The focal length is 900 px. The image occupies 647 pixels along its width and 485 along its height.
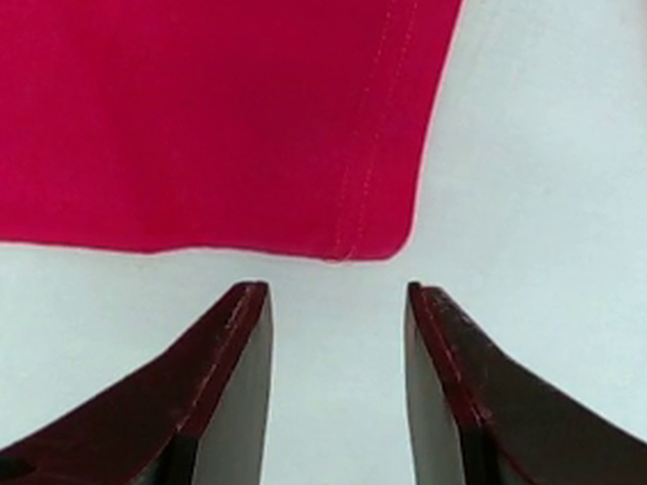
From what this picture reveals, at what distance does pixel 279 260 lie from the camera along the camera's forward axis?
26.1 centimetres

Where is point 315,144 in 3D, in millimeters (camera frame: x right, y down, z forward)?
(-2, -27, 247)

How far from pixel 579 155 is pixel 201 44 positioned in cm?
13.1

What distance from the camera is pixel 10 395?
0.249m

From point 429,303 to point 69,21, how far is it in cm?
12.5

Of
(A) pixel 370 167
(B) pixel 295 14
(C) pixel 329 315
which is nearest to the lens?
(B) pixel 295 14

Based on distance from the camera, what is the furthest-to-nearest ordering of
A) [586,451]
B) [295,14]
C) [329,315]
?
[329,315], [295,14], [586,451]

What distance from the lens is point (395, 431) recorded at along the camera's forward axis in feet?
1.017

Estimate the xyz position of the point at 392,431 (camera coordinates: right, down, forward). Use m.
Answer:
(0.024, 0.064, 0.310)

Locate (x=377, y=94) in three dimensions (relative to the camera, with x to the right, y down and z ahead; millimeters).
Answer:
(15, -41, 246)

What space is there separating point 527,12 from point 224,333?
17.4 centimetres

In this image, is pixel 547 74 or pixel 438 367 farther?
pixel 547 74

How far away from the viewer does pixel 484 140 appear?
10.61 inches

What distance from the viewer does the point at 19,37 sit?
8.15 inches

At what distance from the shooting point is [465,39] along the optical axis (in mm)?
252

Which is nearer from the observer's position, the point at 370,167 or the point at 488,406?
the point at 488,406

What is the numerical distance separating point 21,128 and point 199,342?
124 mm

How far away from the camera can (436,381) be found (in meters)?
0.101

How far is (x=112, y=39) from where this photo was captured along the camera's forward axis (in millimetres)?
215

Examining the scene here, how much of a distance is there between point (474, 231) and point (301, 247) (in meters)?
0.059

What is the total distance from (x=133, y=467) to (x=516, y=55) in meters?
0.212

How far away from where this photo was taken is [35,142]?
22.0 centimetres

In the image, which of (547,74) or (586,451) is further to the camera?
(547,74)
